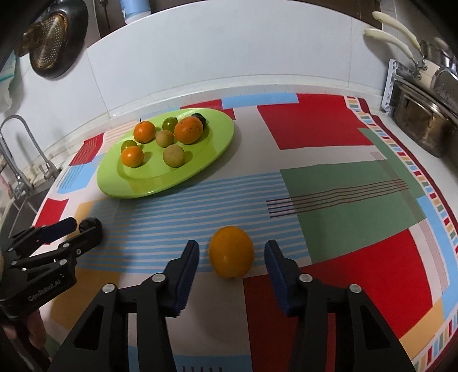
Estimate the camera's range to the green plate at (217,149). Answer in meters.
0.197 meters
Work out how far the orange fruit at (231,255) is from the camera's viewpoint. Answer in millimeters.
107 millimeters
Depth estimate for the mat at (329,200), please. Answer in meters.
0.155 meters
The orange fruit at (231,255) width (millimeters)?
31 millimeters
